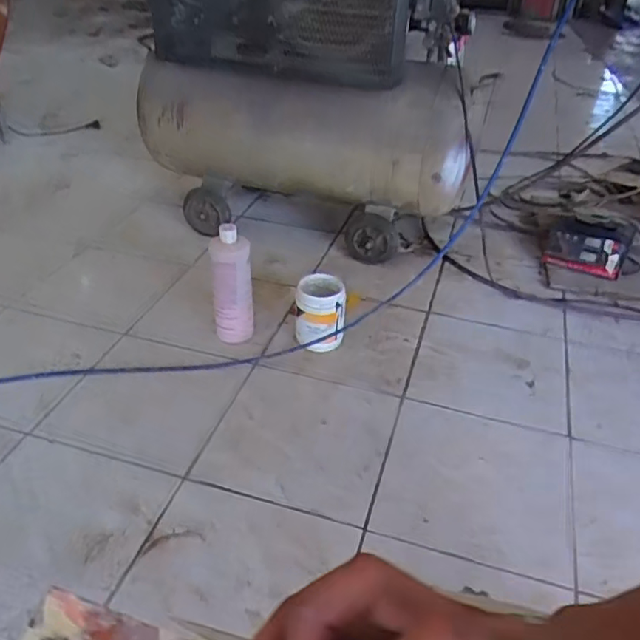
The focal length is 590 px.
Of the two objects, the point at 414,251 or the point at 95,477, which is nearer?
the point at 95,477

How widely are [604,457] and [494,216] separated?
3.643ft

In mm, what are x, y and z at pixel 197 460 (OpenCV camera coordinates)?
(-210, 241, 1007)

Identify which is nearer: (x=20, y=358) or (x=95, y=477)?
(x=95, y=477)

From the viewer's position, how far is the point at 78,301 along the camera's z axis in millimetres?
1414

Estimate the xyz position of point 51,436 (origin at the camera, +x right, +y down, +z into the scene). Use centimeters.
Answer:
(-49.0, 21.2, 106.8)

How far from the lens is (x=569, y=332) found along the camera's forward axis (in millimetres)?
1402

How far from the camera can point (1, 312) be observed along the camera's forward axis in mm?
1446

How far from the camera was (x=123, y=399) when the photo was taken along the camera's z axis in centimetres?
112.5

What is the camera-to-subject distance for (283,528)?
0.904 m

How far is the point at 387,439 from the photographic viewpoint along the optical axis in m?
1.060

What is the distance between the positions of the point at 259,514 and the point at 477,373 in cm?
57.6

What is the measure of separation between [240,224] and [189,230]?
178mm

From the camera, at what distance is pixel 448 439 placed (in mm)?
1073

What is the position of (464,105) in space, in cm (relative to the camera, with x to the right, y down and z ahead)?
(38.0, -56.5, 154.1)

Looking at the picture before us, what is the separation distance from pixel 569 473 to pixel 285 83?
49.14 inches

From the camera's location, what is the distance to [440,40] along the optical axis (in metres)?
1.880

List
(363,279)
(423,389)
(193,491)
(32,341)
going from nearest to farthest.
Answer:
(193,491) → (423,389) → (32,341) → (363,279)

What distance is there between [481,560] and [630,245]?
3.801ft

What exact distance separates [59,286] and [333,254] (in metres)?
0.773

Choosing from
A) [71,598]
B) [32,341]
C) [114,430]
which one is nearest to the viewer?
[71,598]

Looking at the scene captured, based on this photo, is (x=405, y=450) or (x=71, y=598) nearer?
(x=71, y=598)

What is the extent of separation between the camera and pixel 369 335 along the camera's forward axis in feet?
4.395
